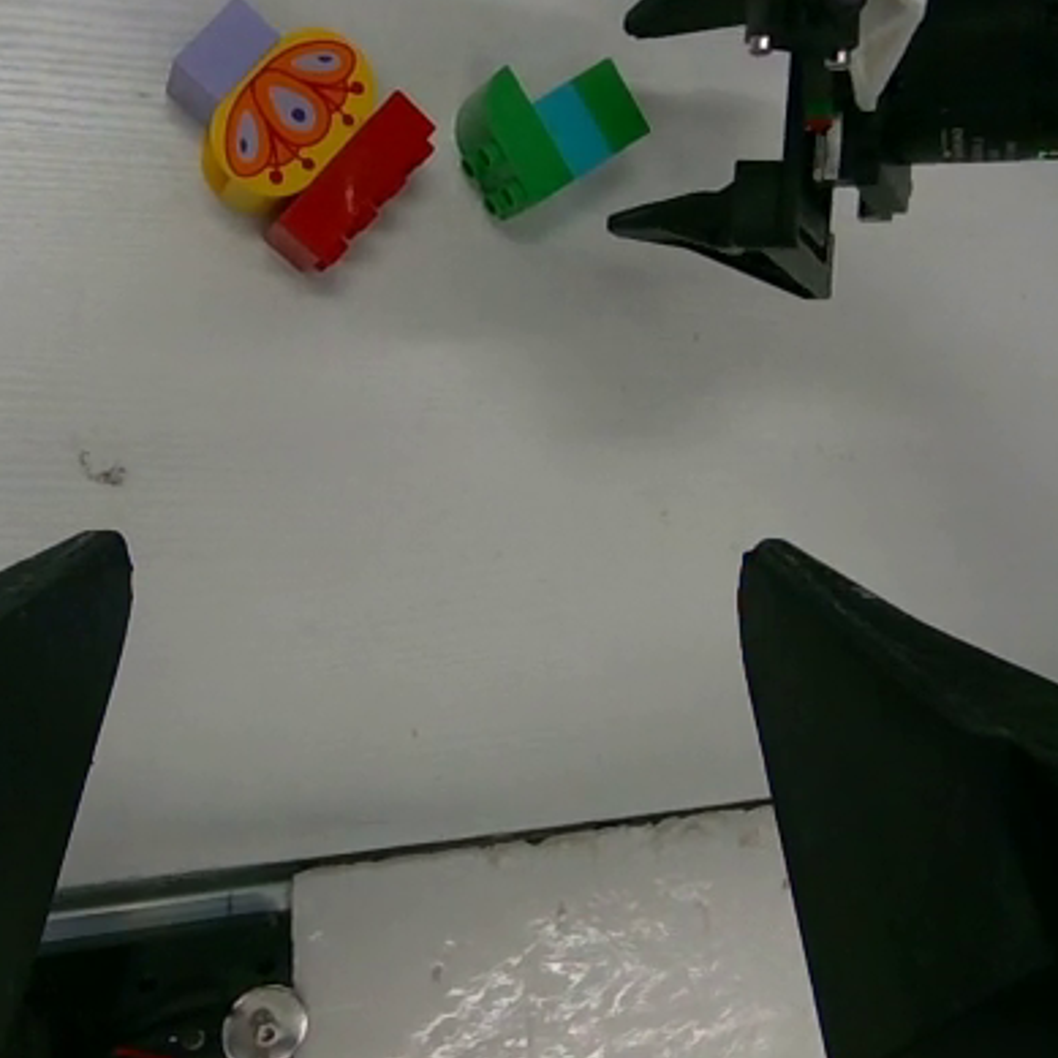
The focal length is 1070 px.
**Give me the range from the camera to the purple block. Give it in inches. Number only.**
13.4

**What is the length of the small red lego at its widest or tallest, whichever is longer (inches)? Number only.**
2.6

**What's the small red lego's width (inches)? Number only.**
0.8

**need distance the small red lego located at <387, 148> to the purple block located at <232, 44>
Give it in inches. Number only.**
2.3

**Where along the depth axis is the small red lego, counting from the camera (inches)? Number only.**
14.0

